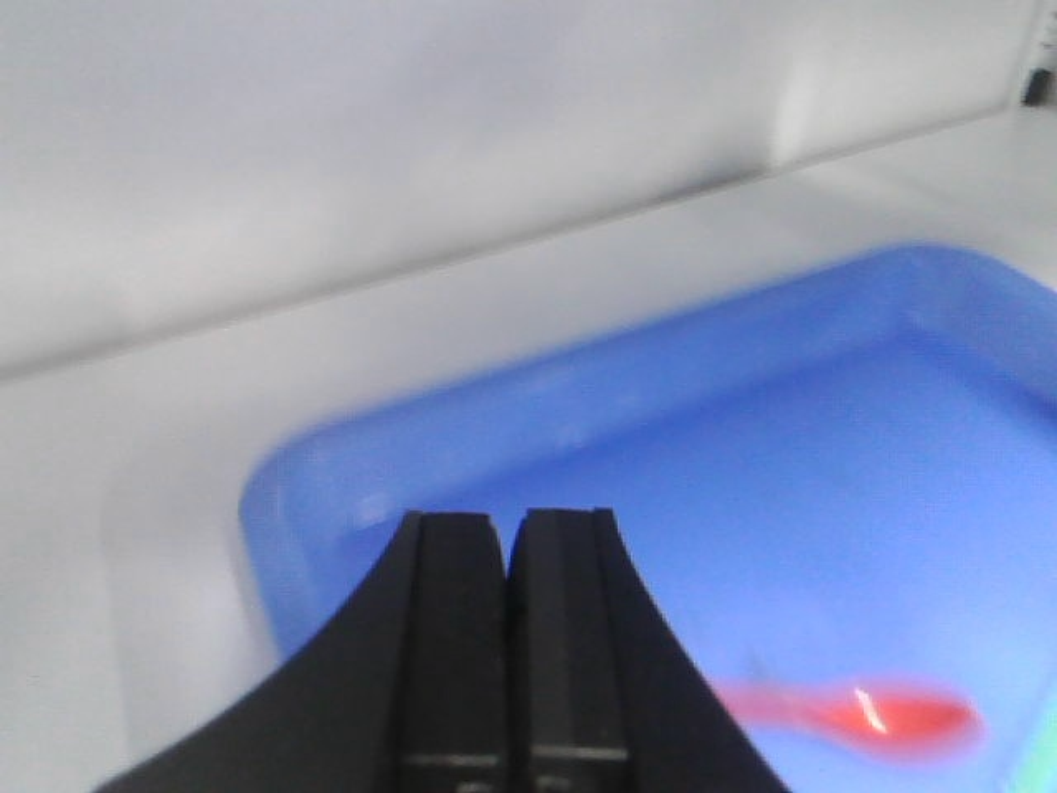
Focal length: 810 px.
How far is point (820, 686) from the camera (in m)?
0.232
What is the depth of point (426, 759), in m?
0.069
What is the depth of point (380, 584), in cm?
9.2
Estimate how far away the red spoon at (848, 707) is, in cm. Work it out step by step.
Real span: about 1.7 cm
Edges: (844, 745), (851, 685)
Span in pixels = sqrt((851 - 844)^2 + (745 - 685)^2) = 60 px
Depth = focal length * real span / span in pixels = 810 * 1.7 / 60 = 22.9 cm
